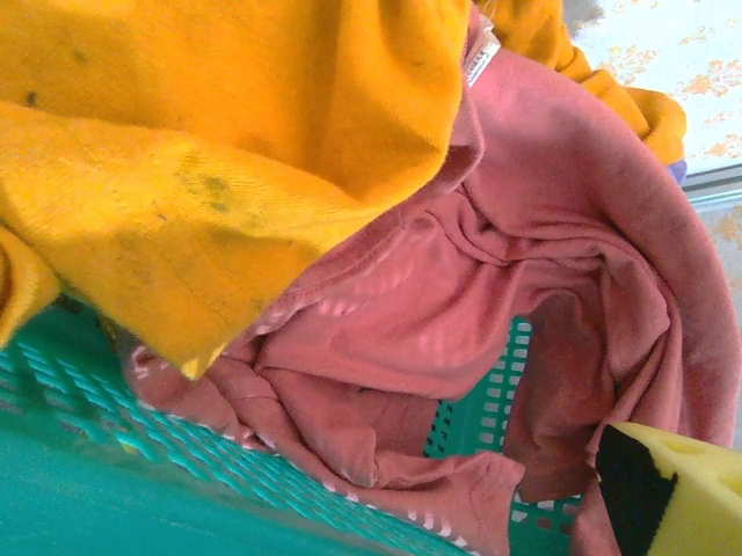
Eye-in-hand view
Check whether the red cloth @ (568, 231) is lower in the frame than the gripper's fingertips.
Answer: No.
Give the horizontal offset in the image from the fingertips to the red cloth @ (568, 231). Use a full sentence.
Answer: To line the gripper up with the red cloth @ (568, 231), it needs to move 9.7 cm to the right.
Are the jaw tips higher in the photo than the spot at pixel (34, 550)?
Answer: Yes.
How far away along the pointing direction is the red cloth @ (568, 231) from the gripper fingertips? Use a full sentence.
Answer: The red cloth @ (568, 231) lies ahead of the gripper tips, along the gripper axis, by 14.5 cm.
